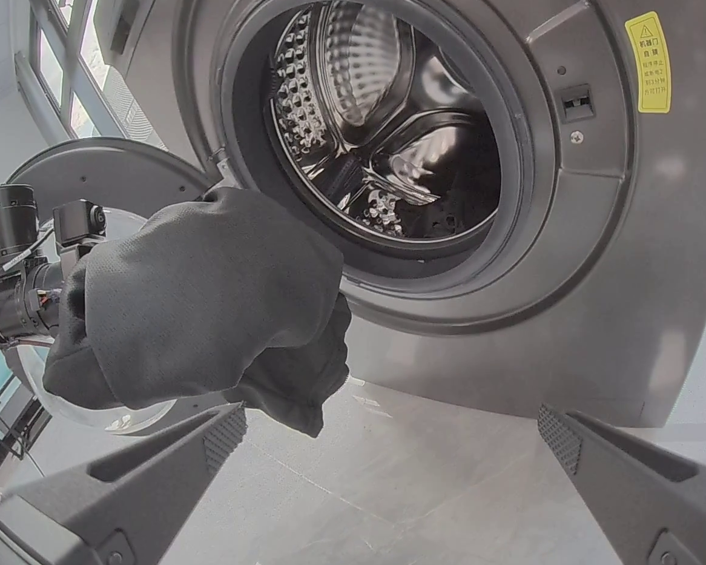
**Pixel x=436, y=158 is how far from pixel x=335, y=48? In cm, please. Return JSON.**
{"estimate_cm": 27.7}

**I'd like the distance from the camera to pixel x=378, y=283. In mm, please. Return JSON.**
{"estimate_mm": 381}

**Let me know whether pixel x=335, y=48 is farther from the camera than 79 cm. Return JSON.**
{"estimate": false}

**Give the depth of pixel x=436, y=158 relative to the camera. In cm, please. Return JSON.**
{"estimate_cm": 54.0}

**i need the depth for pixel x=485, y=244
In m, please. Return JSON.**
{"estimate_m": 0.253}

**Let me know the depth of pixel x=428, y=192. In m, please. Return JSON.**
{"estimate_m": 0.610}

